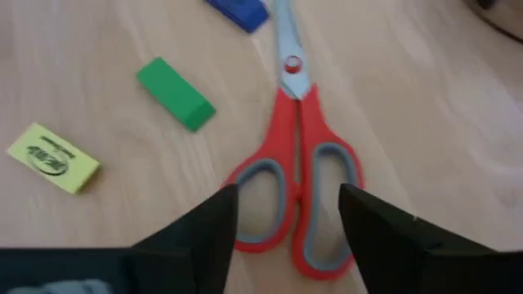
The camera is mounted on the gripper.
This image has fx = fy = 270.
[request] The green eraser at <185, 103> width? (in mm)
[reply] 19 millimeters
[request] How long is it, the green eraser at <185, 103>? (in mm)
[reply] 49 millimeters
[request] the blue eraser at <251, 13> or the yellow eraser at <41, 149> nearer to camera
[reply] The yellow eraser
